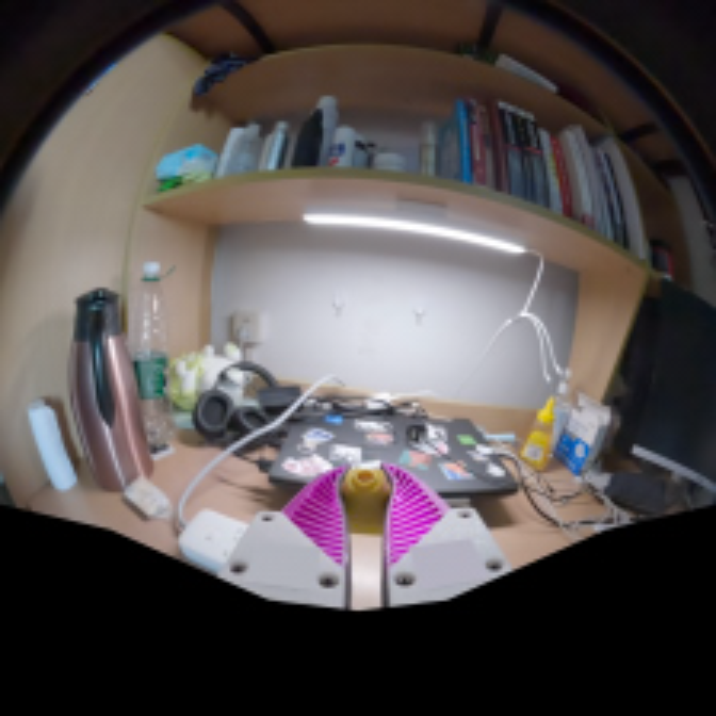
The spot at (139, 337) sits 0.352 meters from the camera.
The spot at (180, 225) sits 0.481 meters from the camera.
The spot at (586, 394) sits 0.476 meters from the camera.
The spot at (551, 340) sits 0.718 meters from the camera.
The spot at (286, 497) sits 0.358 meters from the camera.
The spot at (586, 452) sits 0.404 meters from the camera.
